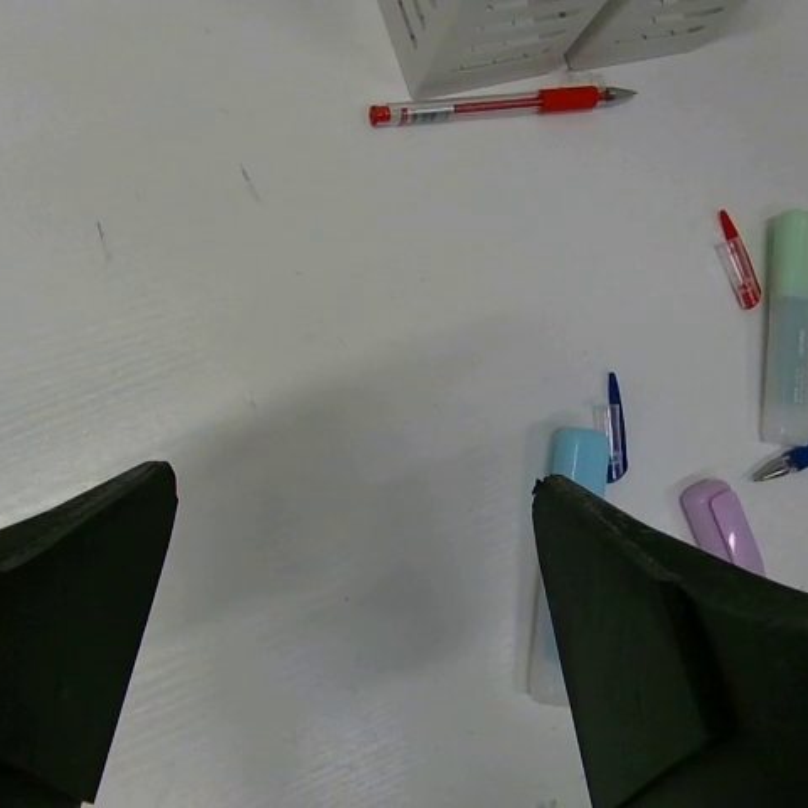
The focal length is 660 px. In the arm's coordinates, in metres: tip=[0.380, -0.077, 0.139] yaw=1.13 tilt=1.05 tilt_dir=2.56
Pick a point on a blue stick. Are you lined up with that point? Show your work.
Blue stick: at (574, 460)
Going straight down, the gripper lands at: (293, 497)
Gap right in the image: about 0.118 m
Gap up in the image: about 0.016 m
Image right, in the arm's axes = (cos(yaw), sin(yaw)) = (cos(1.13), sin(1.13)) = (0.427, 0.904)
Image up, in the arm's axes = (-sin(yaw), cos(yaw)) = (-0.904, 0.427)
Move = gap right * image right + gap up * image up = 0.118 * (0.427, 0.904) + 0.016 * (-0.904, 0.427) = (0.036, 0.114) m
Target = tip + move = (0.380, -0.077) + (0.036, 0.114) = (0.416, 0.037) m
Length of the move = sqrt(0.036^2 + 0.114^2) = 0.120 m
Lined up (within 0.02 m)? 0.120 >= 0.02, so no
